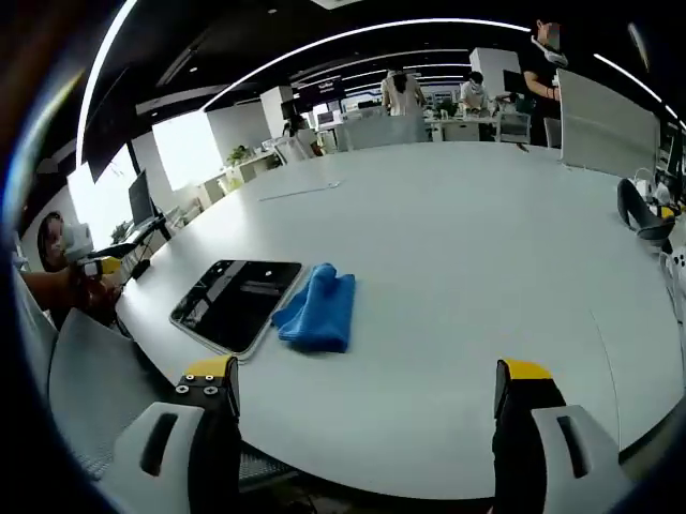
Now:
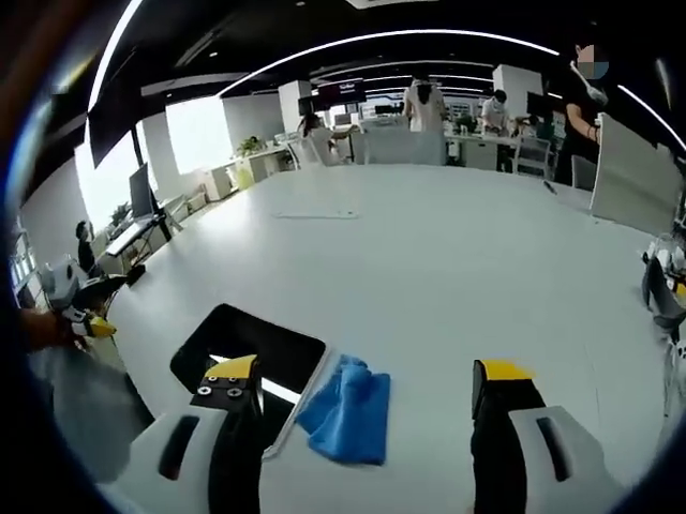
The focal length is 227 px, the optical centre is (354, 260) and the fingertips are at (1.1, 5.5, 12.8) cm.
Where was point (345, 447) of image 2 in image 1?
[308, 329]
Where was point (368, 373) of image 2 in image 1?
[334, 270]
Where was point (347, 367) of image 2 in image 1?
[316, 269]
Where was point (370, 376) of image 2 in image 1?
[336, 275]
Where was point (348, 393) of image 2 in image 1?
[314, 284]
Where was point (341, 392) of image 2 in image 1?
[309, 288]
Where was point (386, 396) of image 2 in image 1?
[351, 291]
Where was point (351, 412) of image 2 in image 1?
[316, 301]
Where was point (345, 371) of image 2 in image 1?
[314, 271]
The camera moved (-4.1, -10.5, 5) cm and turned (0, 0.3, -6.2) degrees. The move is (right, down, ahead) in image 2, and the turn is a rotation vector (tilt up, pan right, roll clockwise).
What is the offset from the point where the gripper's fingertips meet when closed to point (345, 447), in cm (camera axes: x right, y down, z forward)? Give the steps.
Match in image 1: (308, 329)
Lens distortion: too large to triangulate
Depth ≈ 15.0 cm
Right of the camera ≈ -0.8 cm
Down from the camera ≈ 16.5 cm
Offset = (right, down, depth) - fingertips = (-0.8, 16.5, 15.0) - (1.1, 5.5, 12.8) = (-1.9, 11.0, 2.2) cm
Between the fingers? no
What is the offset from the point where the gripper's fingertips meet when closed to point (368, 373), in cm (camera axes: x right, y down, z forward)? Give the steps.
Match in image 1: (334, 270)
Lens distortion: too large to triangulate
Depth ≈ 21.5 cm
Right of the camera ≈ 1.4 cm
Down from the camera ≈ 11.7 cm
Offset = (right, down, depth) - fingertips = (1.4, 11.7, 21.5) - (1.1, 5.5, 12.8) = (0.3, 6.2, 8.7) cm
Between the fingers? no
